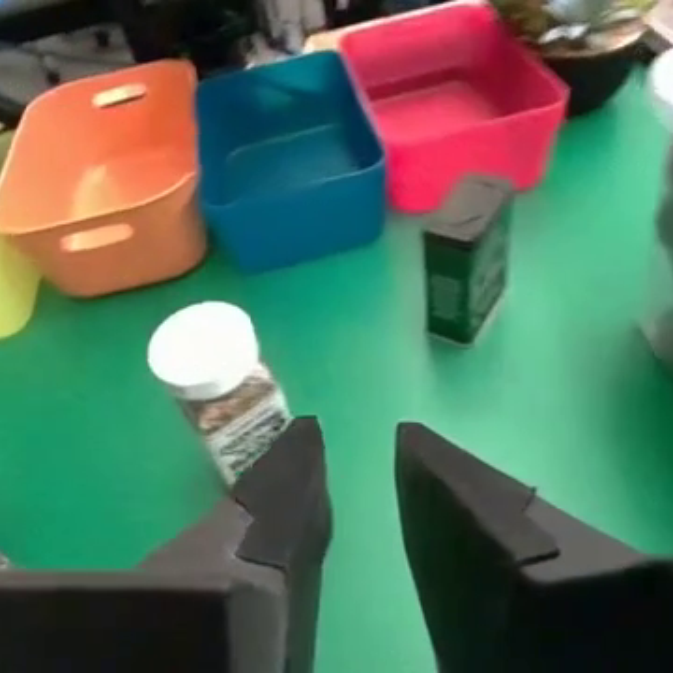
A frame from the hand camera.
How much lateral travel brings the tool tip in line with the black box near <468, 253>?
right 7.5 cm
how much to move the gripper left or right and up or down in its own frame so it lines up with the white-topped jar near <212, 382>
left 4.7 cm; down 4.8 cm
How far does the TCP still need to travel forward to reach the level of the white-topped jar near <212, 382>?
about 13.1 cm
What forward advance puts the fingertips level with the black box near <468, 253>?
about 21.0 cm
